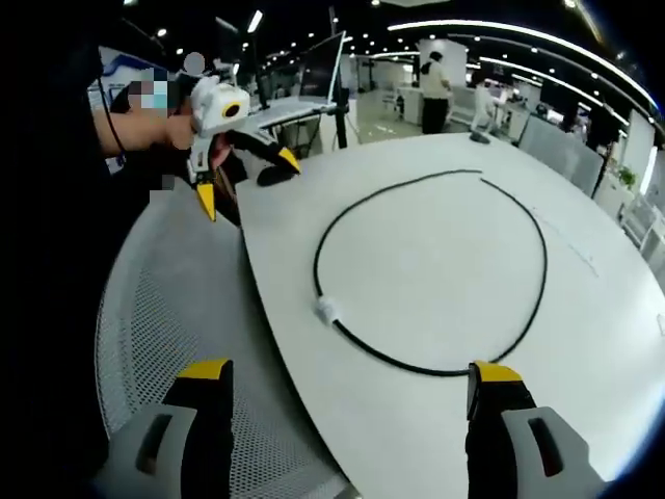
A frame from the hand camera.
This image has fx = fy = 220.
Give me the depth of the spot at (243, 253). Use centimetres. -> 35.7 cm
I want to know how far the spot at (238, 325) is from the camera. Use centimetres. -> 24.3 cm
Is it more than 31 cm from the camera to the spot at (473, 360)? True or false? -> false
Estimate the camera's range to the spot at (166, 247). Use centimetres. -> 20.5 cm
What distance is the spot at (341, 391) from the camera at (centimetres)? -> 19.0 cm
